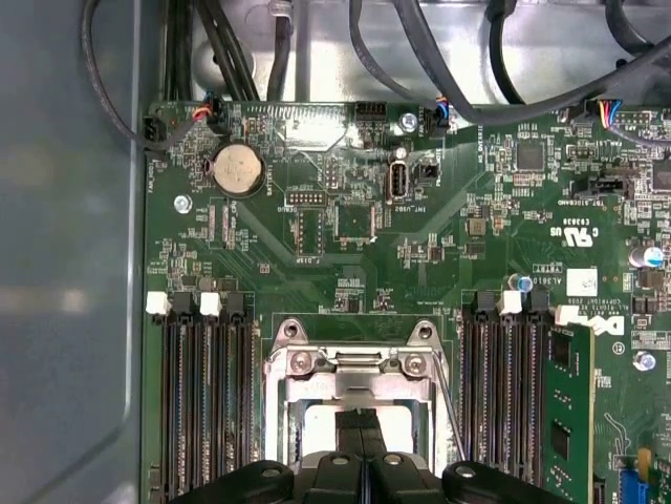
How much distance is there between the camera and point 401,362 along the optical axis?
16.8 cm

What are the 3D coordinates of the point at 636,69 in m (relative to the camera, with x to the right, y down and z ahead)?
(0.118, -0.073, 0.160)

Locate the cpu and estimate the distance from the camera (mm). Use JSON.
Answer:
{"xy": [320, 425], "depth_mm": 162}

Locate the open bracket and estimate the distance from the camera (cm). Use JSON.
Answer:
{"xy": [356, 362], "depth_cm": 16.8}

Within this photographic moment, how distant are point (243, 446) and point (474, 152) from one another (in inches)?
6.15

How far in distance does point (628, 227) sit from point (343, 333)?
0.13 meters

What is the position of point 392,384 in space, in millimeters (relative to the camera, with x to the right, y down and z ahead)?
(24, 51, 167)

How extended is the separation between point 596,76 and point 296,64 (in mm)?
137

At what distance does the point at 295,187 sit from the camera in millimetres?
175

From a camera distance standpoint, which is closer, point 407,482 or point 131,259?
point 407,482

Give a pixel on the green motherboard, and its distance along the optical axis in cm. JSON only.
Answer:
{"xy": [419, 242], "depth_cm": 17.5}

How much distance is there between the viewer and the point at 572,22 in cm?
18.8

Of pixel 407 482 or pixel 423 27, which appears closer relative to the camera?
pixel 407 482

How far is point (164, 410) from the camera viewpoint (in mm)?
172

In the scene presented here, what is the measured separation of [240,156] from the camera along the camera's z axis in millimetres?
169

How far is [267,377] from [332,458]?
0.07 meters

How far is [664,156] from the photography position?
0.17 metres

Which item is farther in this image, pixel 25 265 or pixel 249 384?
pixel 249 384

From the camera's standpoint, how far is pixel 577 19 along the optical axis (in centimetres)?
18.9

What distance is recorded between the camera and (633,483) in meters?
0.17
